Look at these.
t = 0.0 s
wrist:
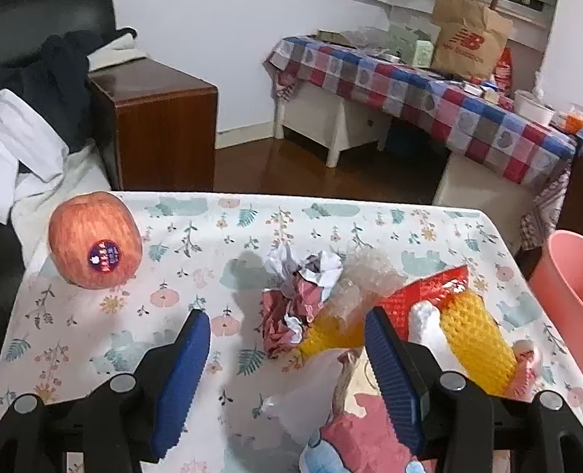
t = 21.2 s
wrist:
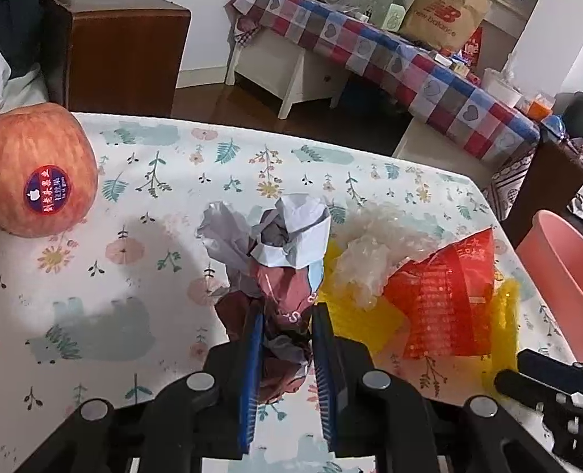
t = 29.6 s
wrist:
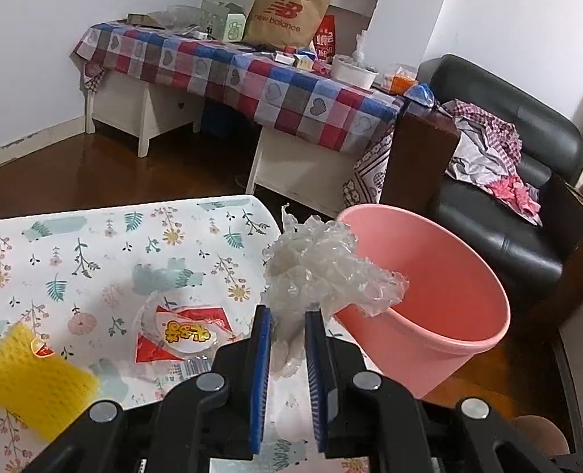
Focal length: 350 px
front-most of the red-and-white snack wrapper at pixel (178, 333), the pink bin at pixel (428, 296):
red-and-white snack wrapper
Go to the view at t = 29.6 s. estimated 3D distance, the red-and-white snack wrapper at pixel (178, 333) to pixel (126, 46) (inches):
52.8
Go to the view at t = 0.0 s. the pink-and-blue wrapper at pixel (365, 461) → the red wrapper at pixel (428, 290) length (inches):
5.6
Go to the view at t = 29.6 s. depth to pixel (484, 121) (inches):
45.8
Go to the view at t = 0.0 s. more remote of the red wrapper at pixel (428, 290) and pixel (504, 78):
pixel (504, 78)
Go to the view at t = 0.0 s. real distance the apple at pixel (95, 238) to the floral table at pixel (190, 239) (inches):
4.4
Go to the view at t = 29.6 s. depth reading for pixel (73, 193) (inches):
42.3
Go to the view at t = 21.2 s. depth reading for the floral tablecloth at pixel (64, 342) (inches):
5.6
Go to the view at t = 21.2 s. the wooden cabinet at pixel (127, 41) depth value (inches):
14.5
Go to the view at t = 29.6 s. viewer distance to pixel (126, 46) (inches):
43.7
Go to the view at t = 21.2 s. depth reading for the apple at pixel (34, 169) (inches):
5.4
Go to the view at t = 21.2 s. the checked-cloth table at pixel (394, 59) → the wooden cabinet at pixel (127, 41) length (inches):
36.9
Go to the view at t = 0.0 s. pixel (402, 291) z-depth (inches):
9.5
